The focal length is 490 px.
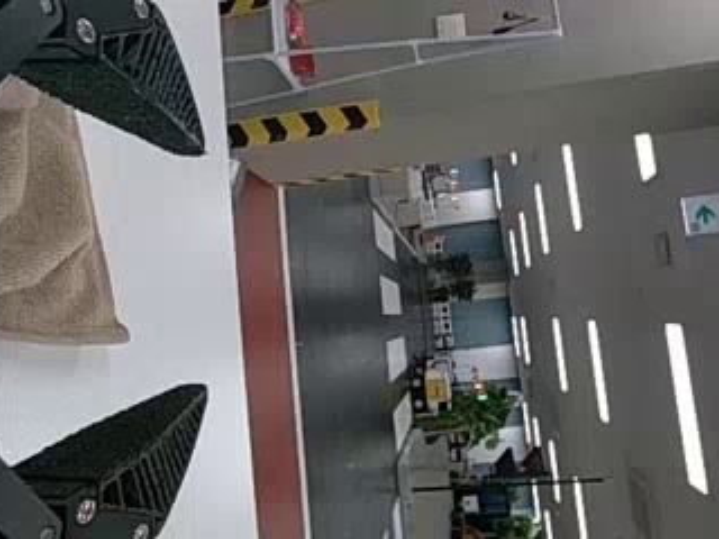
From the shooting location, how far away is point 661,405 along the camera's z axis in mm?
3977

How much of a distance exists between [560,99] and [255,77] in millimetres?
1391

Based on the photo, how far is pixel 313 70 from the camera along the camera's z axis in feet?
6.878

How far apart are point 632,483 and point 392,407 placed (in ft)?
9.803

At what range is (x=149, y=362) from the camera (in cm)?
44.7

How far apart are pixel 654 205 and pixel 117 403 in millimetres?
4200

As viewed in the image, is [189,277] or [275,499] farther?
[275,499]

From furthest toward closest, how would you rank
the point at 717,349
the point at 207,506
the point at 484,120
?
the point at 717,349, the point at 484,120, the point at 207,506

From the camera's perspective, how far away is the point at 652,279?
3915mm

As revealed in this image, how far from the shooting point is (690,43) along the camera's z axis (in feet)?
6.187

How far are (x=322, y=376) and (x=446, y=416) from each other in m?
5.487

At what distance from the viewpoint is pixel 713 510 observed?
3.248m

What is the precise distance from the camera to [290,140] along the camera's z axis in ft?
7.646

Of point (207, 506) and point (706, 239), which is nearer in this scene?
point (207, 506)

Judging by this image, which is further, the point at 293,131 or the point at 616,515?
the point at 616,515

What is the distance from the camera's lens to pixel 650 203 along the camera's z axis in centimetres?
378.4

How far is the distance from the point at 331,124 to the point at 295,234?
1.328 meters

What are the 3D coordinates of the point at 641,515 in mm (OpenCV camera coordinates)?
(2885, 2521, 4753)

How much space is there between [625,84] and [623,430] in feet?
14.399

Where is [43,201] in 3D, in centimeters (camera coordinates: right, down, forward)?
(-20.0, -4.4, 32.4)

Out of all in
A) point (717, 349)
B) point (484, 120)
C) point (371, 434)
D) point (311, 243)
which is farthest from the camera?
point (371, 434)

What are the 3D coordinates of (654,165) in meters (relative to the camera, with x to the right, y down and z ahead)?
(2.293, -0.811, 3.597)

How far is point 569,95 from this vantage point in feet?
6.889
